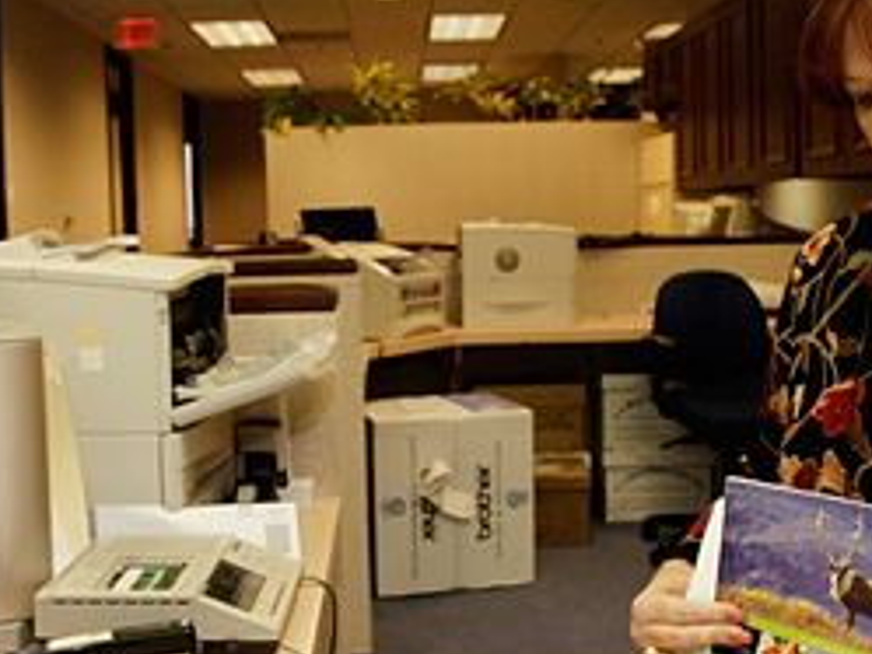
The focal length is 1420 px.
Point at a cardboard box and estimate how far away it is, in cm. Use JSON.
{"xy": [450, 494], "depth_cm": 317.0}
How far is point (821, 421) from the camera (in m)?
1.14
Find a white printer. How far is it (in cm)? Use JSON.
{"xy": [96, 347], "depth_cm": 141.1}
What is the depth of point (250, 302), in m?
2.15
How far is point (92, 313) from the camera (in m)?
1.41
